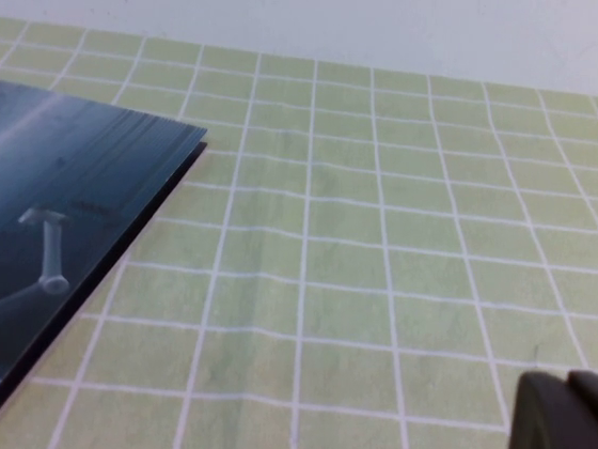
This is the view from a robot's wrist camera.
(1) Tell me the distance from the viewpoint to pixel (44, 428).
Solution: About 26 cm.
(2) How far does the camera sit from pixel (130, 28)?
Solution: About 56 cm.
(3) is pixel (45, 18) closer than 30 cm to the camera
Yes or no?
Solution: No.
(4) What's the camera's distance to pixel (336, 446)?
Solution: About 27 cm.
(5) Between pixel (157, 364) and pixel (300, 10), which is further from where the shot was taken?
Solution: Pixel (300, 10).
